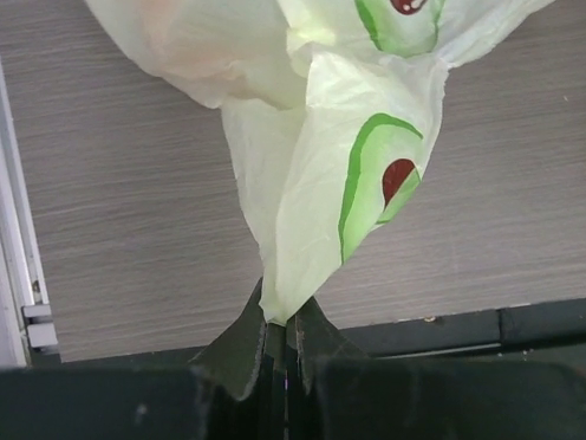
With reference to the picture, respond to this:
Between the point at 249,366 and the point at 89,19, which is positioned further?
the point at 89,19

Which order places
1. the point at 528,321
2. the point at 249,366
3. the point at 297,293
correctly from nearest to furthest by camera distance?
1. the point at 249,366
2. the point at 297,293
3. the point at 528,321

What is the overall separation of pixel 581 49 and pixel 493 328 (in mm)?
250

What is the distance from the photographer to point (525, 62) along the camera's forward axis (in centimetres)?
38.3

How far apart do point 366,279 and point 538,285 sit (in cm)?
15.1

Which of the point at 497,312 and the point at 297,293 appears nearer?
the point at 297,293

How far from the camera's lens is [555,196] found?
0.394 metres

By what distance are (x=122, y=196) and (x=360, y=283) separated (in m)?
0.220

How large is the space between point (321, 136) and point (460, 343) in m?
0.353

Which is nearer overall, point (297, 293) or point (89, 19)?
point (297, 293)

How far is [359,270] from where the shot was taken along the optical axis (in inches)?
15.92

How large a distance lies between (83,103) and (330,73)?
0.317 m

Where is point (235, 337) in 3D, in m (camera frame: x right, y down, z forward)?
(-0.011, 0.023, 0.092)

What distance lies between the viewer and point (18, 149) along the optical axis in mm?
397

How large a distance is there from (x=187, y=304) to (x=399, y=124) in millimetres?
310

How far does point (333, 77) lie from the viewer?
144 millimetres

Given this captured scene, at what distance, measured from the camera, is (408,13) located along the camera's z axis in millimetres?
183

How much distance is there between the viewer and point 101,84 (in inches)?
15.37

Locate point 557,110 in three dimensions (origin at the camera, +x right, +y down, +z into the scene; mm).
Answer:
(221, -92, 386)

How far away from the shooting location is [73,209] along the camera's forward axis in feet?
1.319

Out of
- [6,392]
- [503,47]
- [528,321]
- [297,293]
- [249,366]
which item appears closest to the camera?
[6,392]

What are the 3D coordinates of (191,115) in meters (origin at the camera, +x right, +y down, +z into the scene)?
(-0.085, -0.088, 0.392)

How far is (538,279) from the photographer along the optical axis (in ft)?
1.322
